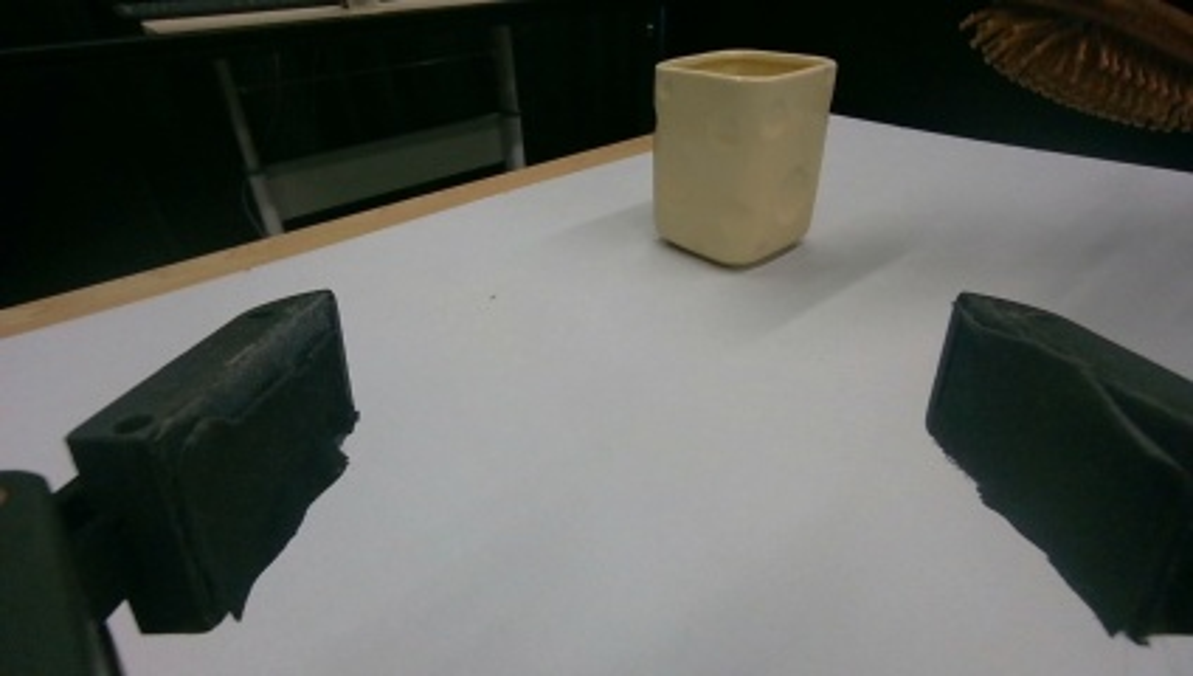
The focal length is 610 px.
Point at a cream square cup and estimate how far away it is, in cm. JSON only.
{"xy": [744, 99], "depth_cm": 31.5}
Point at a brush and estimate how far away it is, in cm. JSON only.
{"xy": [1098, 52], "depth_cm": 26.8}
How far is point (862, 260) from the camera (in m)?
0.38
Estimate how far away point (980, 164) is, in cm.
52.1
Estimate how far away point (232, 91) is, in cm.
141.1
